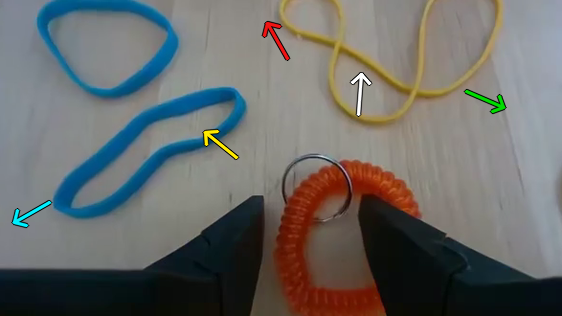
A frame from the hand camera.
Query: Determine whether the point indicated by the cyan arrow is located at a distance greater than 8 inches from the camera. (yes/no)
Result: No
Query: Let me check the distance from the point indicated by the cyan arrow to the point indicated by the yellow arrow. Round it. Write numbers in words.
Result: Three inches
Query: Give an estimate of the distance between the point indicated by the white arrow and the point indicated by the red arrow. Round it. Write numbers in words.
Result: Two inches
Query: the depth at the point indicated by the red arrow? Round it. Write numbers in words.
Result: Five inches
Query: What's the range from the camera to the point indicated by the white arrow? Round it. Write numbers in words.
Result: Five inches
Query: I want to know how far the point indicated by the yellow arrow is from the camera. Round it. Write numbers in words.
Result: Five inches
